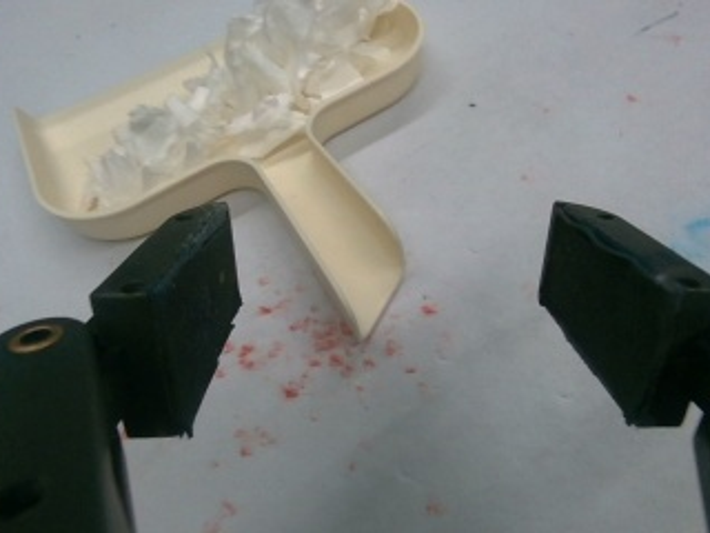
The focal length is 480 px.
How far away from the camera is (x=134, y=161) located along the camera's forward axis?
18.3 cm

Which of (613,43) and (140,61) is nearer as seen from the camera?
(613,43)

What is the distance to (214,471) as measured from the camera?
14.2 cm

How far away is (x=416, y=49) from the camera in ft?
0.644

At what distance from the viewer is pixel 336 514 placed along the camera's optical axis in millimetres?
132

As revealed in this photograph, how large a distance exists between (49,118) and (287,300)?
0.163 meters

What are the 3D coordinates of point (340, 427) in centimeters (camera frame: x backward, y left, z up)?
(-14.3, 0.4, -4.8)

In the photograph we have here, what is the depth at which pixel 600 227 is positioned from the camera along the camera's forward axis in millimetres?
92

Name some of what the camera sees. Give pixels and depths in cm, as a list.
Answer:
- dustpan [229,123]: 20.1 cm

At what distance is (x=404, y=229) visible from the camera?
0.579ft

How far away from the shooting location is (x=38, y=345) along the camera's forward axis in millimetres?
71

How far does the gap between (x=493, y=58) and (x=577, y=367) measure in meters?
0.145

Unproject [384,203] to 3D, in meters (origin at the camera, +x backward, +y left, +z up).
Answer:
(-0.184, -0.012, 0.024)

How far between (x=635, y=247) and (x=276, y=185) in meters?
0.142

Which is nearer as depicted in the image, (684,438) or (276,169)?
(684,438)

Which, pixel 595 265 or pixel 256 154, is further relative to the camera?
pixel 256 154

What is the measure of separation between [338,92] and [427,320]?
97mm

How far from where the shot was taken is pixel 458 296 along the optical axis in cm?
16.0
